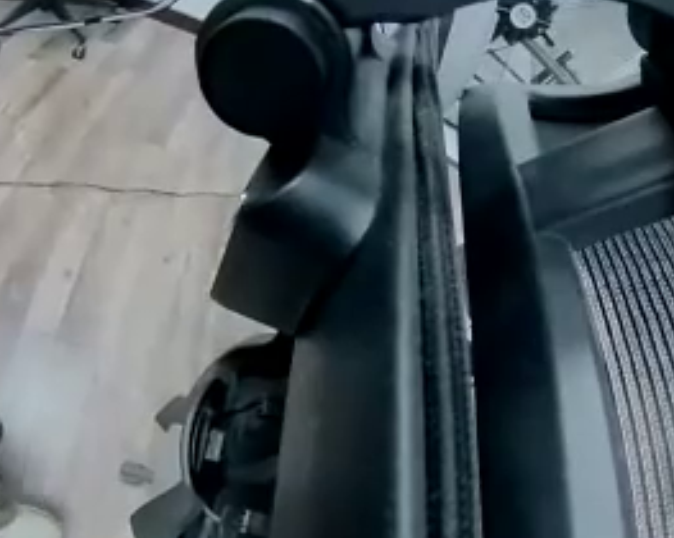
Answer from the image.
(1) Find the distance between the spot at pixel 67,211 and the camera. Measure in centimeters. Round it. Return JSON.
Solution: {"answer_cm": 111}
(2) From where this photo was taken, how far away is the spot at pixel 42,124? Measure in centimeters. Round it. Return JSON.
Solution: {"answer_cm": 123}
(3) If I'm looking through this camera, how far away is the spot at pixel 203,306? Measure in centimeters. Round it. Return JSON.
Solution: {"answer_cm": 118}
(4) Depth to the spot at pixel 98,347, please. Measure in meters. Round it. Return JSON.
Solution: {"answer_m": 0.94}
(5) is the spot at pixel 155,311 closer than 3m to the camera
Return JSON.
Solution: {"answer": true}
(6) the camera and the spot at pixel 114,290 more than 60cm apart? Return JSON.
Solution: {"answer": true}
